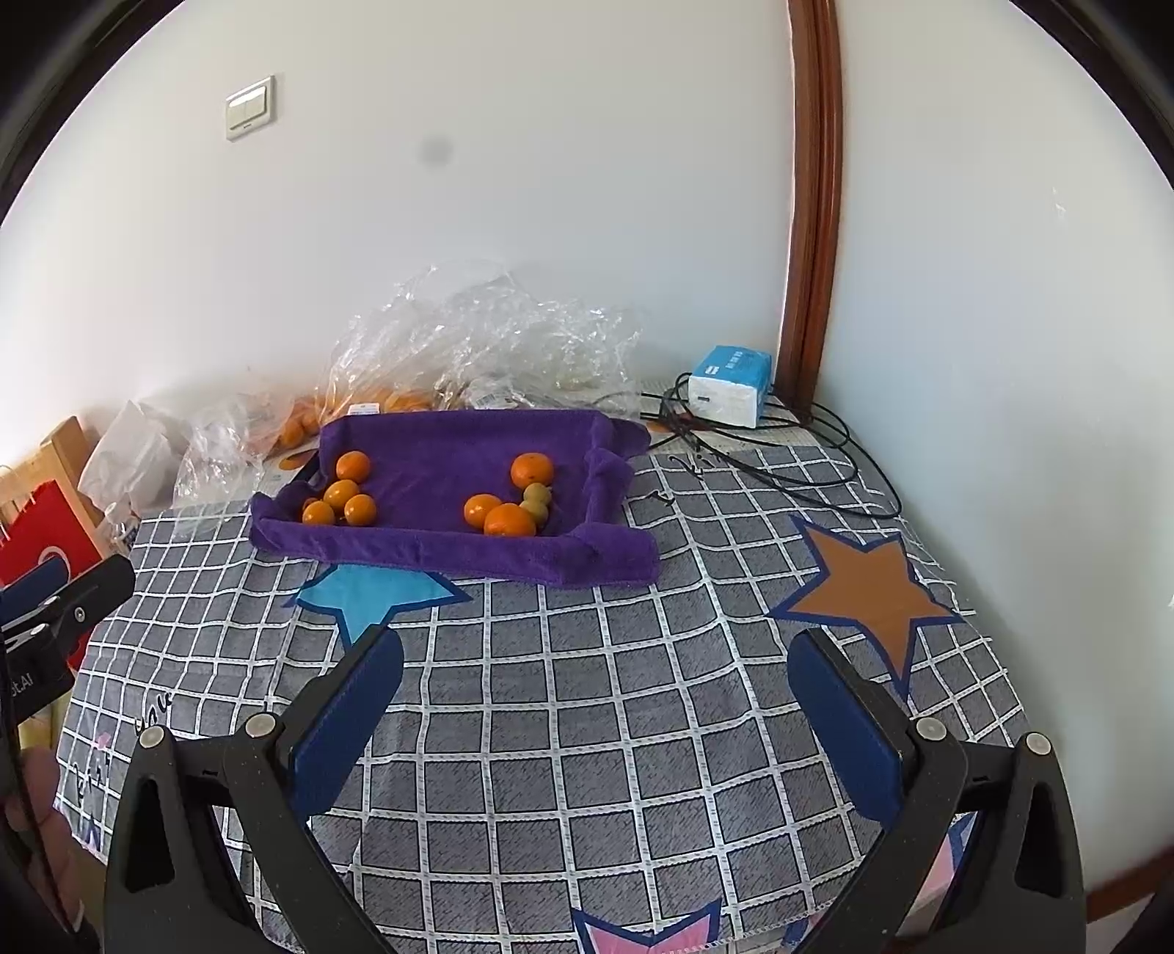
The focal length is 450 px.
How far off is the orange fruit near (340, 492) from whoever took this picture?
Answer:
401 mm
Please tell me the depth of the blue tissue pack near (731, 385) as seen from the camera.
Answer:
514 mm
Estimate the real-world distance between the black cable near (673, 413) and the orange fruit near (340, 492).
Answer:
383 mm
